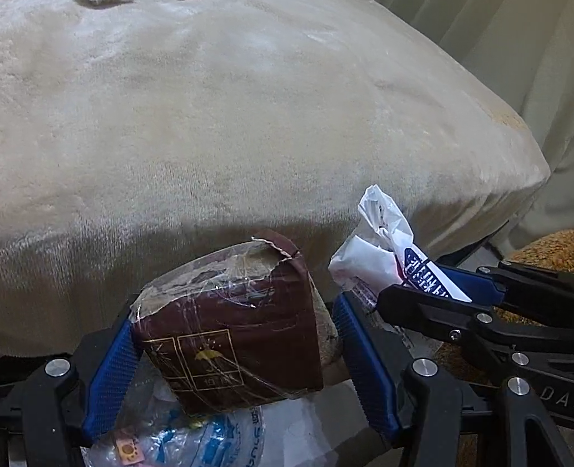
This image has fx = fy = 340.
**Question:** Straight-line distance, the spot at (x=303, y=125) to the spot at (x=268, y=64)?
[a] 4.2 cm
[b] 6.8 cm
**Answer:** b

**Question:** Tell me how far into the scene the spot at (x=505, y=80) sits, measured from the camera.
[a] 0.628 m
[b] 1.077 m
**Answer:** b

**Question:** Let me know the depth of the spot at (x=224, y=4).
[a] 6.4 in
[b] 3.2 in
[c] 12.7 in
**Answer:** c

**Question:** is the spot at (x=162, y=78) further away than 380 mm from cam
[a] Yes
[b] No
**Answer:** b

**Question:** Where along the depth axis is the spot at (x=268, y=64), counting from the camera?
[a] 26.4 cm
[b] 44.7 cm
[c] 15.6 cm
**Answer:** a

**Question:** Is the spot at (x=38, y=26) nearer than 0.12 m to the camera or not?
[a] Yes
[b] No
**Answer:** b

